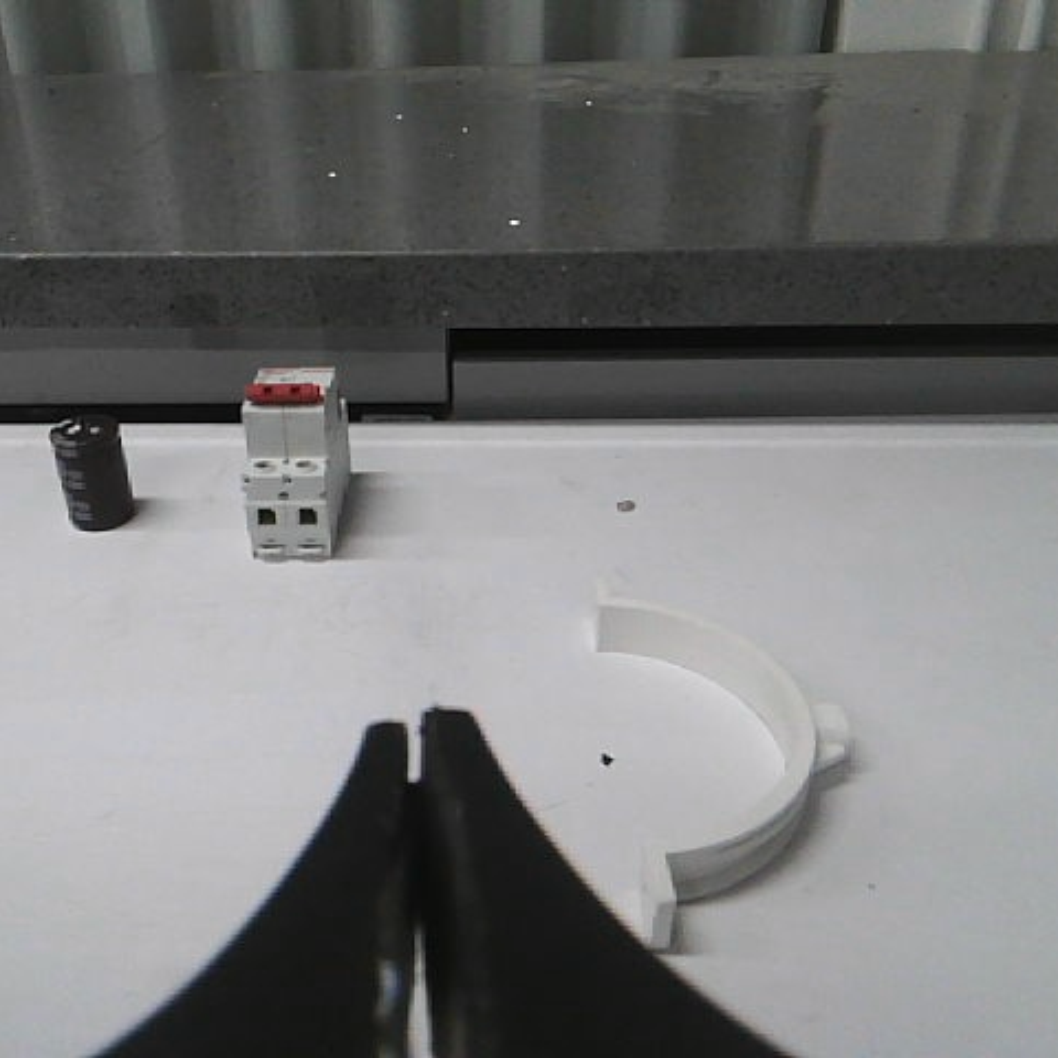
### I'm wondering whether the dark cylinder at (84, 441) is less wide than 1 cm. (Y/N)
N

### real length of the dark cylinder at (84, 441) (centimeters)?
~5.2 cm

